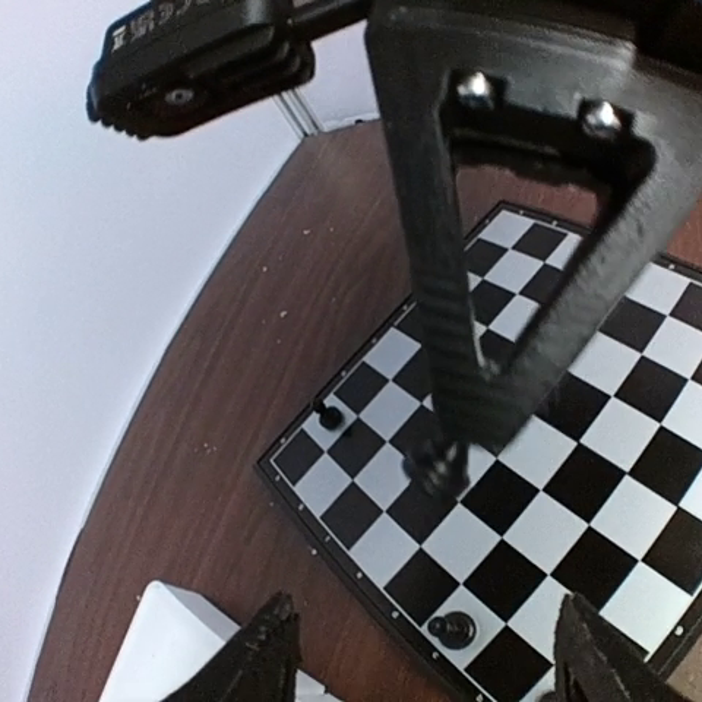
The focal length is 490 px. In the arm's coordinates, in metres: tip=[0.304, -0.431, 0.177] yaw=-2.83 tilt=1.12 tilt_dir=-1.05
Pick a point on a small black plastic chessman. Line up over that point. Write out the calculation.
Small black plastic chessman: pixel (457, 629)
Going straight down, the gripper lands at: (553, 652)
Gap right in the picture ≈ -0.041 m
Gap up in the picture ≈ 0.013 m
Picture right, in the arm's axes = (cos(yaw), sin(yaw)) = (cos(-2.83), sin(-2.83)) = (-0.952, -0.307)
Picture up, in the arm's axes = (-sin(yaw), cos(yaw)) = (0.307, -0.952)
Move = gap right · picture right + gap up · picture up = -0.041 · (-0.952, -0.307) + 0.013 · (0.307, -0.952) = (0.043, 0.000) m
Goal = tip + move = (0.304, -0.431) + (0.043, 0.000) = (0.347, -0.431) m
Distance to move = √(0.043² + 0.000²) = 0.043 m
Already lined up (within 0.02 m)? 0.043 ≥ 0.02, so no
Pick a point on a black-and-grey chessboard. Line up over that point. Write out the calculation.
Black-and-grey chessboard: pixel (635, 496)
Going straight down, the gripper lands at: (553, 652)
Gap right in the picture ≈ 0.051 m
Gap up in the picture ≈ 0.070 m
Picture right, in the arm's axes = (cos(yaw), sin(yaw)) = (cos(-2.83), sin(-2.83)) = (-0.952, -0.307)
Picture up, in the arm's axes = (-sin(yaw), cos(yaw)) = (0.307, -0.952)
Move = gap right · picture right + gap up · picture up = 0.051 · (-0.952, -0.307) + 0.070 · (0.307, -0.952) = (-0.027, -0.082) m
Goal = tip + move = (0.304, -0.431) + (-0.027, -0.082) = (0.277, -0.513) m
Distance to move = √((-0.027)² + (-0.082)²) = 0.086 m
Already lined up (within 0.02 m)? 0.086 ≥ 0.02, so no
